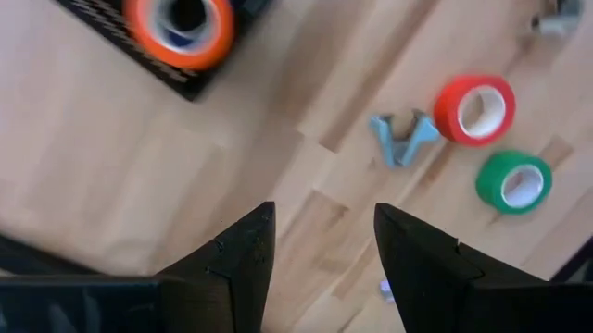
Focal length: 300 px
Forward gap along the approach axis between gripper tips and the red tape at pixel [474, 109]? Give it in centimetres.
19.0 cm
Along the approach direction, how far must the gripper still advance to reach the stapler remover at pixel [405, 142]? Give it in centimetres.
16.9 cm
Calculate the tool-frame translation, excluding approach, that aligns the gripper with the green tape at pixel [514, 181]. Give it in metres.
Right by 0.205 m, down by 0.057 m
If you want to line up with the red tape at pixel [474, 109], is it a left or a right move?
Right
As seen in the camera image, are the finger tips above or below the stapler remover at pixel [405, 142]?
Below
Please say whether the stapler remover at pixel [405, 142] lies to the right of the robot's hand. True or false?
True
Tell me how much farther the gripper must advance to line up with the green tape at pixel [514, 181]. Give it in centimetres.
17.9 cm
